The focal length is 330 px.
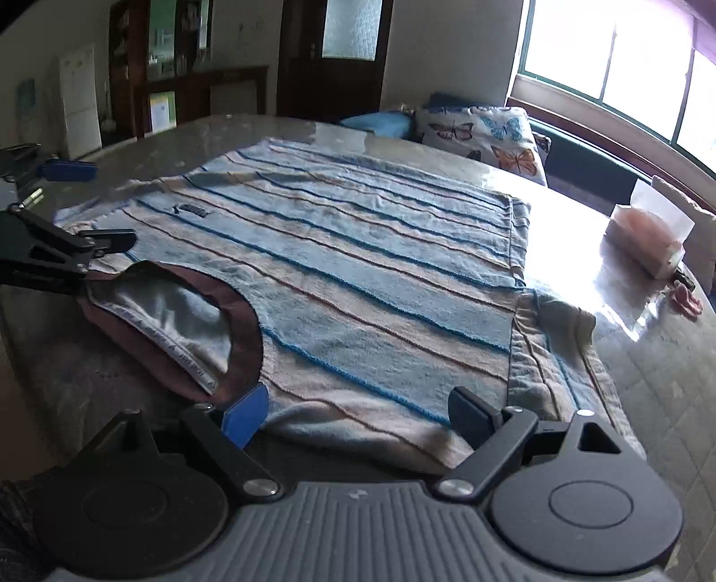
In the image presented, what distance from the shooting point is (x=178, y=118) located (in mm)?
2588

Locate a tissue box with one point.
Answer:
[645,242]

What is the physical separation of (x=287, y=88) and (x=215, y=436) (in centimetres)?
274.1

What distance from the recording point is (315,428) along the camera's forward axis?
0.479 feet

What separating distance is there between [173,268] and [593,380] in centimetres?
31.3

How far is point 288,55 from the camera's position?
1930 mm

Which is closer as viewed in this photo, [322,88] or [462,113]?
[462,113]

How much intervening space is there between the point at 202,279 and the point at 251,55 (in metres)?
2.741

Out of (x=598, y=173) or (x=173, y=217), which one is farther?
(x=598, y=173)

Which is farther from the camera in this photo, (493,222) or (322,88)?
(322,88)

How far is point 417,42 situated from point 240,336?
7.028 feet

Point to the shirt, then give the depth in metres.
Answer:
(358, 251), 0.274 metres

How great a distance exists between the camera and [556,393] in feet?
0.534

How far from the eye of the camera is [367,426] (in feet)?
0.486

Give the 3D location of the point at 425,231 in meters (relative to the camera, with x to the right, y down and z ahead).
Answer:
(0.066, -0.077, 0.315)

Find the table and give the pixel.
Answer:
[649,403]

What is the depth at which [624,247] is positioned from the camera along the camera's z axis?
1.219 ft

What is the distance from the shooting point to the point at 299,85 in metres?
2.173

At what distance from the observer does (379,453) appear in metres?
0.139

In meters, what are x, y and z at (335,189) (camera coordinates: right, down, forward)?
(-0.025, -0.142, 0.373)
